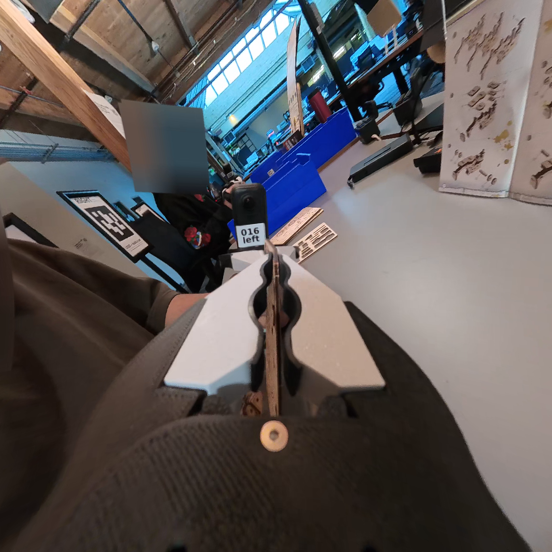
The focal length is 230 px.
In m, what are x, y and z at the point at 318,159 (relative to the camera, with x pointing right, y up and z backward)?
(0.156, 0.429, -0.850)

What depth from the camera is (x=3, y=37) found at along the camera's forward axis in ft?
4.65

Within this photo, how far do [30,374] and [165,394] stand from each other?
0.984 ft

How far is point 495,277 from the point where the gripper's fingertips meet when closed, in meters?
0.18

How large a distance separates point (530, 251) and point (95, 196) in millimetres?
1207

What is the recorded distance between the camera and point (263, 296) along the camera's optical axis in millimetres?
105

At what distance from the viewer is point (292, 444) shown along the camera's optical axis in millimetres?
49

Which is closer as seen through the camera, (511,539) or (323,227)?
(511,539)

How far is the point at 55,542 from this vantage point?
0.124 feet

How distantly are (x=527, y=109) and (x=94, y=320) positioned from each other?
527 mm

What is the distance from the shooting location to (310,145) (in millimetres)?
822

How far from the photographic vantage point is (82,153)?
162.95 inches

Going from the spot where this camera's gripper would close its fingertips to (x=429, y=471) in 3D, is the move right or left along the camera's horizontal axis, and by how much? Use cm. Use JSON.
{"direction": "right", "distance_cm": 3.0}

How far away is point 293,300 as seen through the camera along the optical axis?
0.10 meters

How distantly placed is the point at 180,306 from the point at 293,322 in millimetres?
366

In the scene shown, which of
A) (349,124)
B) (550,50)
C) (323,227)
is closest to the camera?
(550,50)

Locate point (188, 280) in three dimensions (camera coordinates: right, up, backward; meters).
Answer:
(-0.536, -0.025, -1.414)

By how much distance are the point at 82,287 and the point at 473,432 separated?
458 millimetres

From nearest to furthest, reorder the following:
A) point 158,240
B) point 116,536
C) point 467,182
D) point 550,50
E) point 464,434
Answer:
point 116,536 → point 464,434 → point 550,50 → point 467,182 → point 158,240

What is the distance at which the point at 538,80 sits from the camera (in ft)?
0.60

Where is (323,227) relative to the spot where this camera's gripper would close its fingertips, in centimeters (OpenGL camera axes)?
(9.5, 8.3, -31.4)

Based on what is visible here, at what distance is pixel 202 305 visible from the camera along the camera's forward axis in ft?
0.30

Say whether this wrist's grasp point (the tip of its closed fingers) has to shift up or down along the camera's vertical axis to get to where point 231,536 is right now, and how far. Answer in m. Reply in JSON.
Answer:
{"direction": "down", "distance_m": 0.057}

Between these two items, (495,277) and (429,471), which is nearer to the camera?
(429,471)

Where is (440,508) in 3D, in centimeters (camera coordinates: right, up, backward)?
(2.9, -4.1, -4.1)

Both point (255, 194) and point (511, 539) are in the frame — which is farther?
point (255, 194)

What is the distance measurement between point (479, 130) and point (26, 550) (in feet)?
1.24
